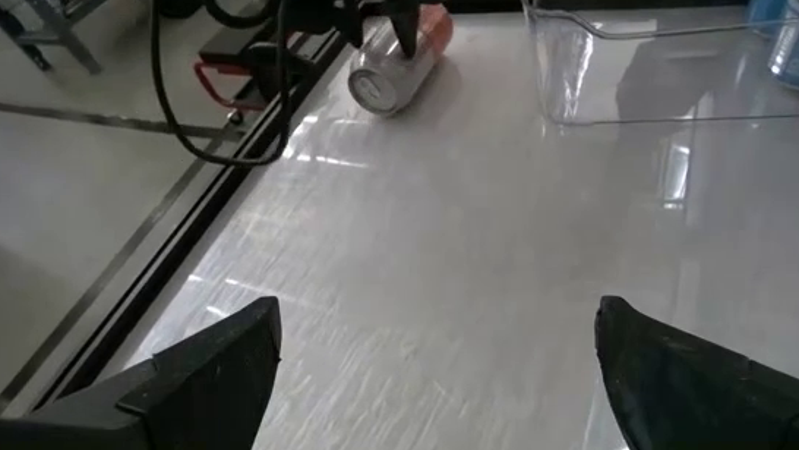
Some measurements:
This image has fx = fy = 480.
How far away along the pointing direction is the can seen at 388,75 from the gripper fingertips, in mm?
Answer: 364 millimetres
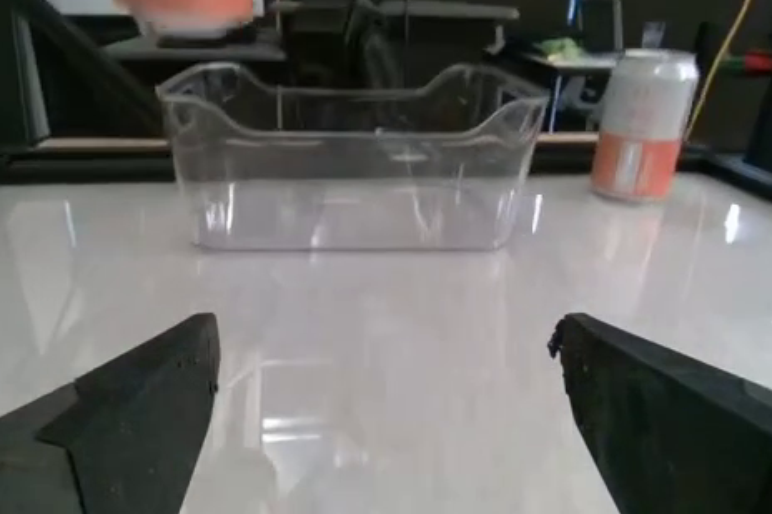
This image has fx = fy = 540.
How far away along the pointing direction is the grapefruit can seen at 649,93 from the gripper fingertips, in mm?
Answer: 348 millimetres
